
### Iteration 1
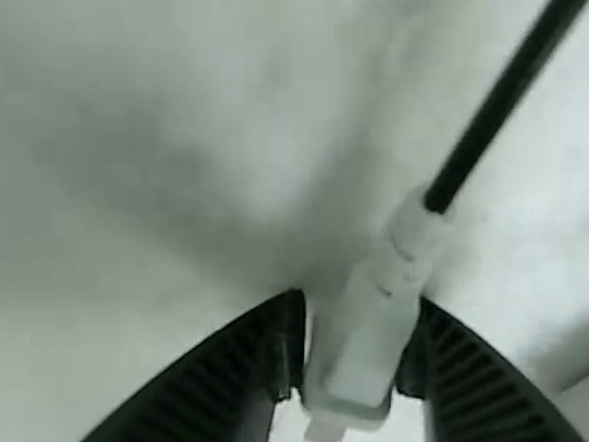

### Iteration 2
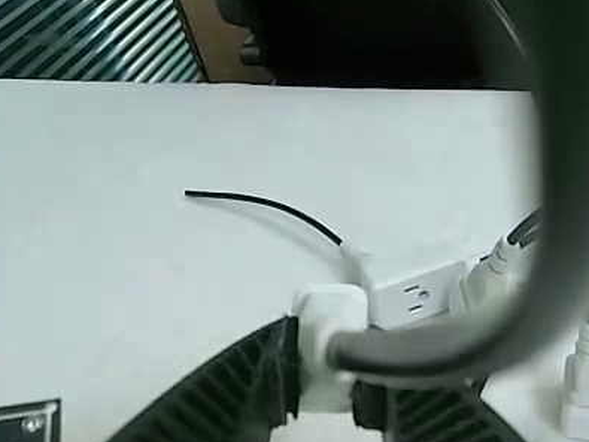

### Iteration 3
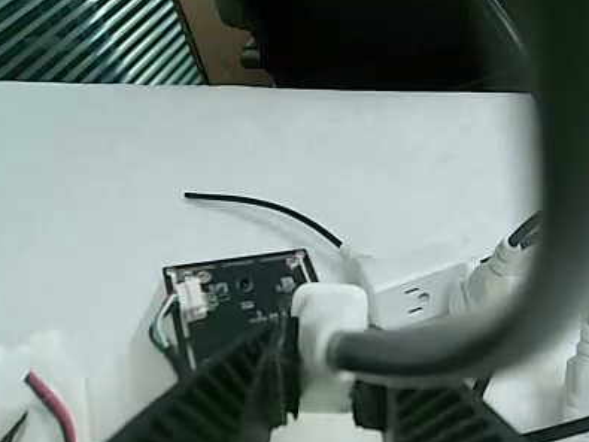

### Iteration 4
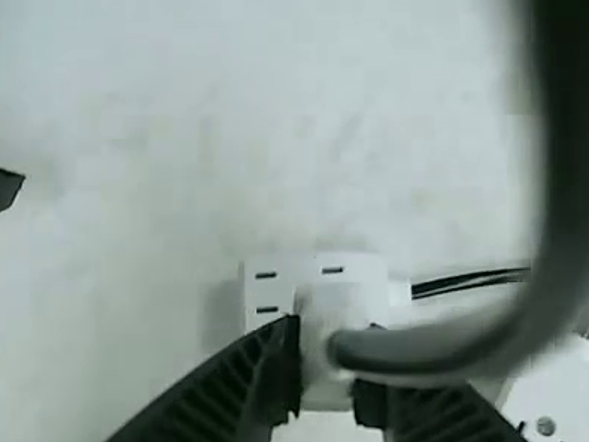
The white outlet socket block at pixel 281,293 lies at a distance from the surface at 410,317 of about 5 cm.
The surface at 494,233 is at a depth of 23 cm.
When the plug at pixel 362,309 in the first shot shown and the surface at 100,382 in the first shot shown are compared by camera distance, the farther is the surface at 100,382 in the first shot shown.
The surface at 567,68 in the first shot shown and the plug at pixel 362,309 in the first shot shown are 5 cm apart.
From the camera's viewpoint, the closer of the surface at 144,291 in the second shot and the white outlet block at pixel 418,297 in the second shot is the white outlet block at pixel 418,297 in the second shot.
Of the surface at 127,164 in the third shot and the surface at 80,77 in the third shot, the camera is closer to the surface at 127,164 in the third shot.
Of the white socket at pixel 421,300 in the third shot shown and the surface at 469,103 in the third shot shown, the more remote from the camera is the surface at 469,103 in the third shot shown.
